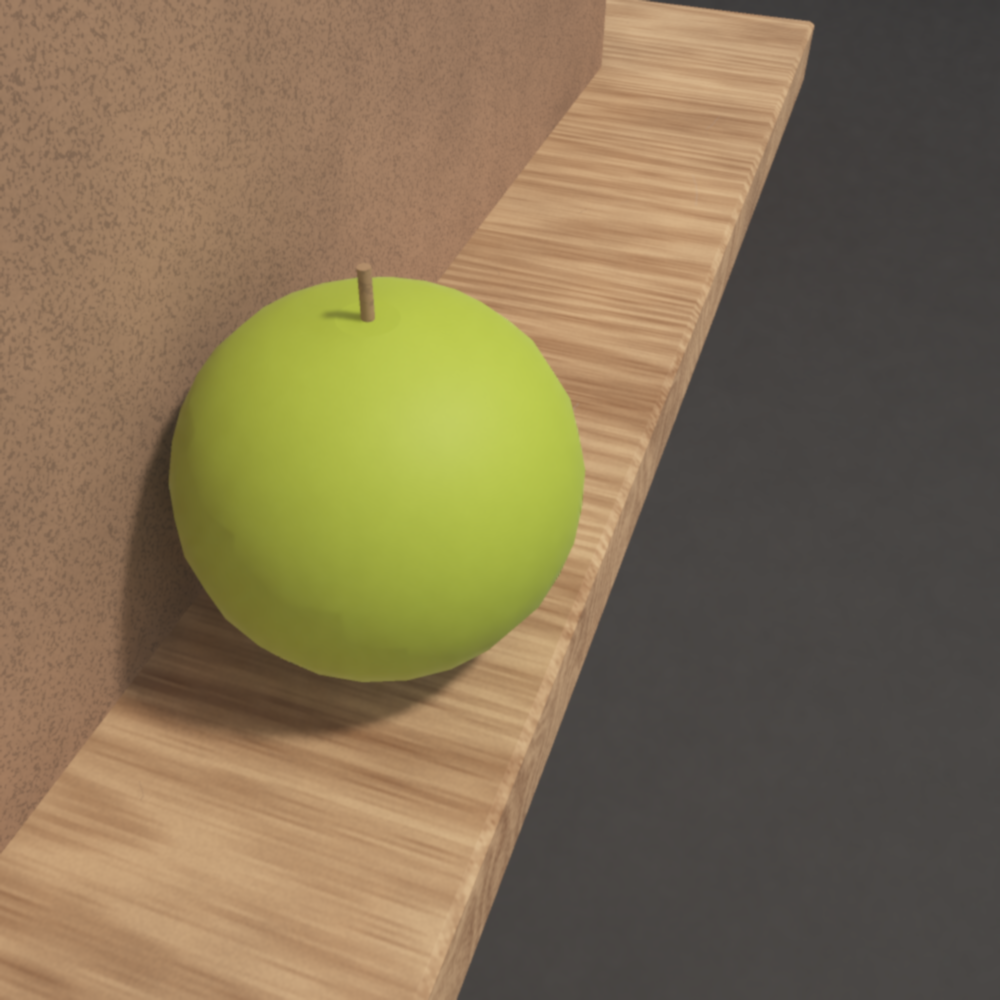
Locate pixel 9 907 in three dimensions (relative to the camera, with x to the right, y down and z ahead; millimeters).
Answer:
(-84, 70, 187)

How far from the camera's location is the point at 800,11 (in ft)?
8.548

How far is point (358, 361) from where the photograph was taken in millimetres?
183

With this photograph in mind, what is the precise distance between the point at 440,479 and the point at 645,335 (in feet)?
0.515

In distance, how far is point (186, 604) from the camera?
23.7 centimetres

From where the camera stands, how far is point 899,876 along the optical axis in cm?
95.3

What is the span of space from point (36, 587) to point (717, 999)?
82.7cm

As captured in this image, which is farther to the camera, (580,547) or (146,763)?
(580,547)

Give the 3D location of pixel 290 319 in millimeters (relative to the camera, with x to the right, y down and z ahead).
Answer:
(-37, -32, 193)

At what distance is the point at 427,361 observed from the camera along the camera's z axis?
18.4 centimetres

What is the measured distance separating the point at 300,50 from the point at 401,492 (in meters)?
0.109

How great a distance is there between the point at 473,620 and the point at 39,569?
75 millimetres

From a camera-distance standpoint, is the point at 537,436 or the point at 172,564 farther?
the point at 172,564

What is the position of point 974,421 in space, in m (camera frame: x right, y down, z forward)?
(0.625, -0.103, 1.434)

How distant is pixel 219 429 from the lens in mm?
185

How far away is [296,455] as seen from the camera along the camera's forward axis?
177 mm

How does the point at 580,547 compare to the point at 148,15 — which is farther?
the point at 580,547

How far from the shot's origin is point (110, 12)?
0.558ft

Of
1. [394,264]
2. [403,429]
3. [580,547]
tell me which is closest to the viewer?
[403,429]

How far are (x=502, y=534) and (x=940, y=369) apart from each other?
1.482 meters

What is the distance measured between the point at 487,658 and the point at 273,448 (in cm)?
7.4

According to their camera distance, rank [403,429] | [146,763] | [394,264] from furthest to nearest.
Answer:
1. [394,264]
2. [146,763]
3. [403,429]

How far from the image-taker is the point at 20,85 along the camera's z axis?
156 mm
